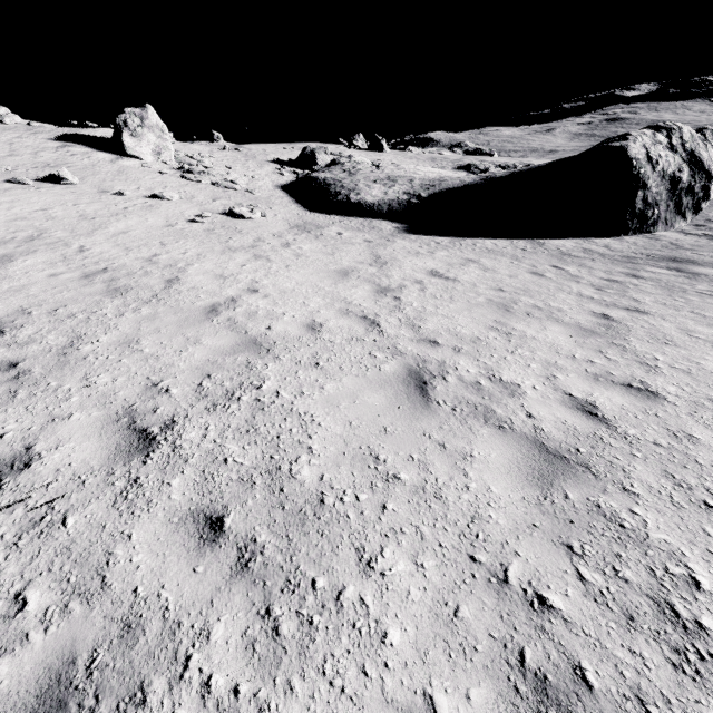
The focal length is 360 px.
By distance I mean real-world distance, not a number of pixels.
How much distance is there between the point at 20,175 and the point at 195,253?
1303 centimetres

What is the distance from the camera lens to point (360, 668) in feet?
6.41

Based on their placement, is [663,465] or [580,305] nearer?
[663,465]

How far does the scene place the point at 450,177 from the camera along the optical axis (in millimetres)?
22234

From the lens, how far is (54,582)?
2326mm

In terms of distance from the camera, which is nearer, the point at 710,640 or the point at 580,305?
the point at 710,640

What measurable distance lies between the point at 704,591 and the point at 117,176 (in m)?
24.7

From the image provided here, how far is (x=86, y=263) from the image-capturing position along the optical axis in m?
9.05

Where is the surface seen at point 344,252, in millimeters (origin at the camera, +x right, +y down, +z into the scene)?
(-395, -3515, 12031)

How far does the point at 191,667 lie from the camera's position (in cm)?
195

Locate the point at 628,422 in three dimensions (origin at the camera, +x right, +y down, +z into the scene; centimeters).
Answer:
(302, 74, 396)

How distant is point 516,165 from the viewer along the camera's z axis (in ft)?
113

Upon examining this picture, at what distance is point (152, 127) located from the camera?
23.5 meters

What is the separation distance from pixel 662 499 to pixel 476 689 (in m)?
2.29

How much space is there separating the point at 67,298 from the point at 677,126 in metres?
28.4

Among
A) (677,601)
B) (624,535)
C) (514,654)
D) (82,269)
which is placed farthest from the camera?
(82,269)

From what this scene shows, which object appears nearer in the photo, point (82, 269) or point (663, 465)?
point (663, 465)

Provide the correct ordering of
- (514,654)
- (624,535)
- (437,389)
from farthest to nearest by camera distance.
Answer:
(437,389)
(624,535)
(514,654)

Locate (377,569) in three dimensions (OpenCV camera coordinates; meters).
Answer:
(0.14, 1.46, 2.43)

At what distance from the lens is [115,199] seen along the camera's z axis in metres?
15.4

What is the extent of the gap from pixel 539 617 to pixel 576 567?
50 cm

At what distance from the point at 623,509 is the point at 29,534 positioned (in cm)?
456

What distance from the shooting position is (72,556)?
2477 millimetres
